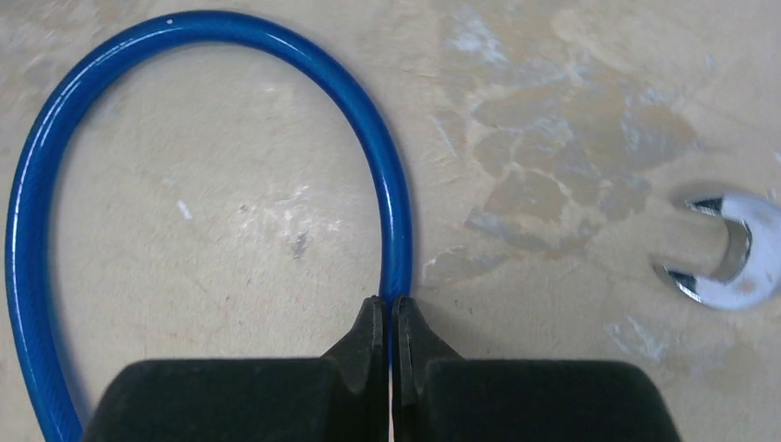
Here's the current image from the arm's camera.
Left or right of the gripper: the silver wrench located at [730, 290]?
right

